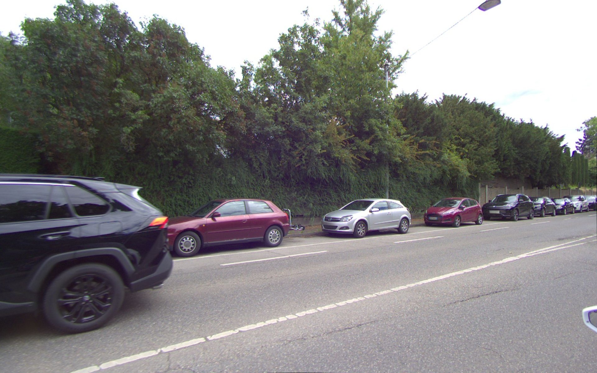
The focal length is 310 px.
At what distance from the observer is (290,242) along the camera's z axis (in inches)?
374

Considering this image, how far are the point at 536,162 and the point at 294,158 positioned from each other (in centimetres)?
3058

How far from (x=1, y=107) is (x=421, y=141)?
63.6 ft

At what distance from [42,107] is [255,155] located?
6.66m

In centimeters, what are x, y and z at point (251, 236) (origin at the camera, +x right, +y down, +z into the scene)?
(-139, 128, 864)

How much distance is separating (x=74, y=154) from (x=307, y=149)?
26.2 feet

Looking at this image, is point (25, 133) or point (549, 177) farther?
point (549, 177)

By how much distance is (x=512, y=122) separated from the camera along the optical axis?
2997 cm

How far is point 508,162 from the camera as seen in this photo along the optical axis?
27978 mm

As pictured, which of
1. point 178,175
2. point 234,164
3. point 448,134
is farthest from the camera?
point 448,134

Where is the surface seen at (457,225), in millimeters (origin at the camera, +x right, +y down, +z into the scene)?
(7416, 1687, 14498)

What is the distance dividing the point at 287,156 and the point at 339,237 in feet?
13.8

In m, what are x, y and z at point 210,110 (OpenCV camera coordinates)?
(-2.69, -2.23, 9.08)

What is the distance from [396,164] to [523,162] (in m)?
18.8

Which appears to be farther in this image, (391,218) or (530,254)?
(391,218)

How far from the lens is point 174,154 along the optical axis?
10.6 meters

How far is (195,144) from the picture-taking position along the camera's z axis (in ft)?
32.0

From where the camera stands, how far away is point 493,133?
25.1 meters

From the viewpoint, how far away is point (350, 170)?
15331 mm

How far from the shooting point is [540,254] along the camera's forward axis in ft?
24.2

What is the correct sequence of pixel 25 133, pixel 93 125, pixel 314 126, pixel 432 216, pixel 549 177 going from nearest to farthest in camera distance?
pixel 25 133 → pixel 93 125 → pixel 314 126 → pixel 432 216 → pixel 549 177

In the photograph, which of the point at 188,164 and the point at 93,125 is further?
the point at 188,164

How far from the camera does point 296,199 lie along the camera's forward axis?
1391 cm
